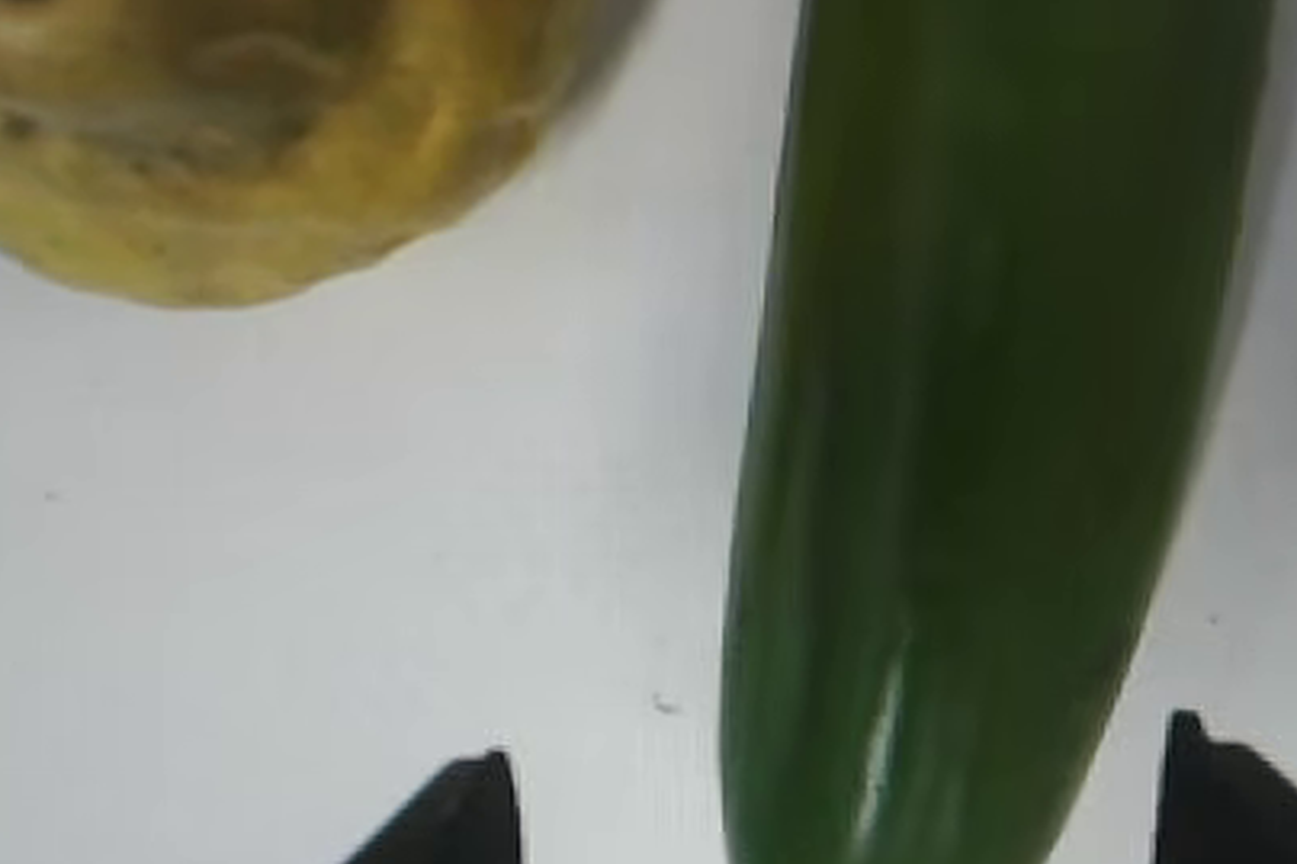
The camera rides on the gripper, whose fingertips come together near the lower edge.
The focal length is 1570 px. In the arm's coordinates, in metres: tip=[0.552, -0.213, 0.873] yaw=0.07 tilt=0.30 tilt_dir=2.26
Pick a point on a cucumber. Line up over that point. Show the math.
Cucumber: at (1006, 287)
Where the gripper would land: (899, 692)
Offset right in the image ≈ 0.010 m
Offset up in the image ≈ 0.041 m
Image right, in the arm's axes = (cos(yaw), sin(yaw)) = (cos(0.07), sin(0.07)) = (0.998, 0.070)
Image up, in the arm's axes = (-sin(yaw), cos(yaw)) = (-0.070, 0.998)
Move = offset right × image right + offset up × image up = 0.010 × (0.998, 0.070) + 0.041 × (-0.070, 0.998) = (0.007, 0.042) m
New position = tip + move = (0.552, -0.213) + (0.007, 0.042) = (0.559, -0.171) m
Distance to move = √(0.007² + 0.042²) = 0.043 m
Lined up to begin with (within 0.02 m)? 0.043 ≥ 0.02, so no
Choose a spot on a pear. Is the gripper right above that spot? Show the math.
Pear: at (207, 30)
Where the gripper would land: (899, 692)
Offset right in the image ≈ -0.050 m
Offset up in the image ≈ 0.062 m
Image right, in the arm's axes = (cos(yaw), sin(yaw)) = (cos(0.07), sin(0.07)) = (0.998, 0.070)
Image up, in the arm's axes = (-sin(yaw), cos(yaw)) = (-0.070, 0.998)
Move = offset right × image right + offset up × image up = -0.050 × (0.998, 0.070) + 0.062 × (-0.070, 0.998) = (-0.054, 0.058) m
New position = tip + move = (0.552, -0.213) + (-0.054, 0.058) = (0.498, -0.155) m
Distance to move = √((-0.054)² + 0.058²) = 0.079 m
Lined up (within 0.02 m)? 0.079 ≥ 0.02, so no
